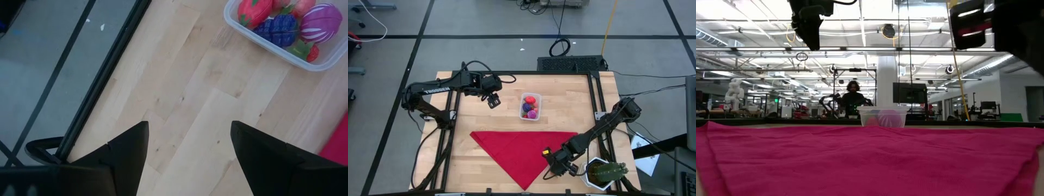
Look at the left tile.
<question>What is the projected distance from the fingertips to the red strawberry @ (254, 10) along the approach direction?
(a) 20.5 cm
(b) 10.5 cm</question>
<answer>(a) 20.5 cm</answer>
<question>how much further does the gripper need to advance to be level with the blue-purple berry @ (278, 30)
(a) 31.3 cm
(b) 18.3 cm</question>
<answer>(b) 18.3 cm</answer>
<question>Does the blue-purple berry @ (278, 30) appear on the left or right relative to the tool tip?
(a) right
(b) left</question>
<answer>(a) right</answer>
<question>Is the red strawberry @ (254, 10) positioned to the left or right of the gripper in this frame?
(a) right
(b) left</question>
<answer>(a) right</answer>
